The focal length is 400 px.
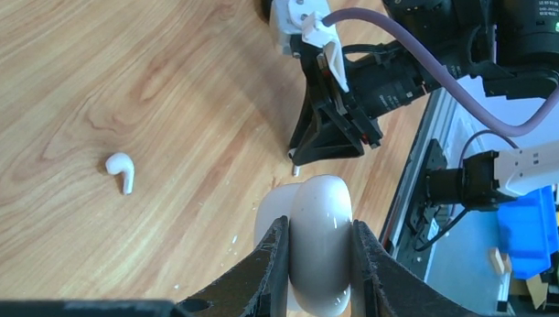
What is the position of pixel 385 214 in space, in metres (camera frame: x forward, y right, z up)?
(0.583, 0.161, -0.085)

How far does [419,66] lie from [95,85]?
25.7cm

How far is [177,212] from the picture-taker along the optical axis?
346mm

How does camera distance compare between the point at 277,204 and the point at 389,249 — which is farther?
the point at 389,249

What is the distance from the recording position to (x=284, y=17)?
0.307 meters

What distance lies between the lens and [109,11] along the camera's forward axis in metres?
0.327

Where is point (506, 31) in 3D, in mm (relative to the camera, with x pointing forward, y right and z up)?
(299, 180, 101)

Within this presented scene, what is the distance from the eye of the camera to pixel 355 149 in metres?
0.401

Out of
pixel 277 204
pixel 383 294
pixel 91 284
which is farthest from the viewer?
pixel 91 284

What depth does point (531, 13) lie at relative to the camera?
287 mm

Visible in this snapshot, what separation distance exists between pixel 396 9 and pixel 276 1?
0.095 metres

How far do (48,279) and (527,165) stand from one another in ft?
1.829

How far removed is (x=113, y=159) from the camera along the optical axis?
30.3cm

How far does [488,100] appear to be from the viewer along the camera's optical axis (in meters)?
0.869

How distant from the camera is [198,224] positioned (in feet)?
1.174

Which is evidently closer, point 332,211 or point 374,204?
point 332,211

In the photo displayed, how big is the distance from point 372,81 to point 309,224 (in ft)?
0.781

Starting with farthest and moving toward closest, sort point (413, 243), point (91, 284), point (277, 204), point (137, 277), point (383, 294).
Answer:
point (413, 243) > point (137, 277) > point (91, 284) > point (277, 204) > point (383, 294)

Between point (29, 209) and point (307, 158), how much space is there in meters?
0.246

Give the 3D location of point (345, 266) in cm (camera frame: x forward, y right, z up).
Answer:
(13.3, 2.3, -3.7)

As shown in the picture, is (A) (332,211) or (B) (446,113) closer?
(A) (332,211)

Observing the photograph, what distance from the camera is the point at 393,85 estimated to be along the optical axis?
341 mm
